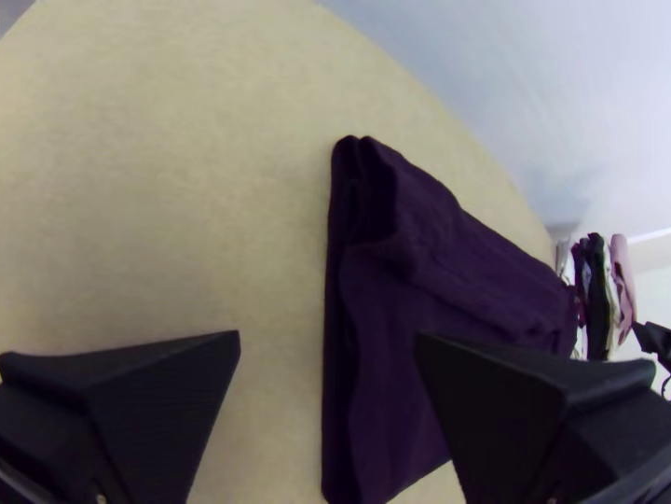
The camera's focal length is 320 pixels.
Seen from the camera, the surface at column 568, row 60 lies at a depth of 30.2 centimetres.
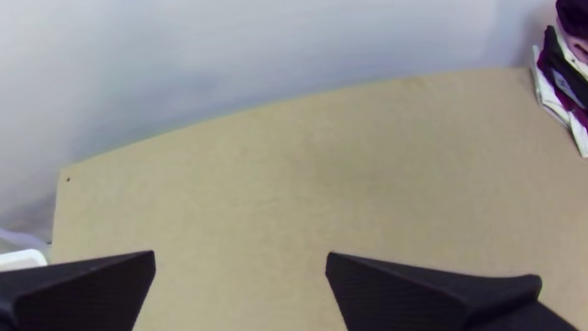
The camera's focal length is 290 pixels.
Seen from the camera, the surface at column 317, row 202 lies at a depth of 33.3 centimetres.
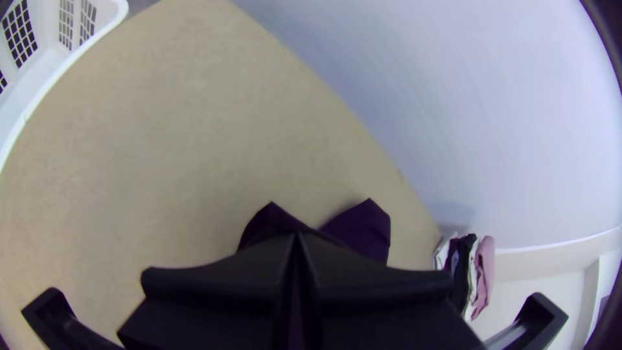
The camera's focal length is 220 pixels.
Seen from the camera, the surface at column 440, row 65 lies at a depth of 31.8 centimetres.
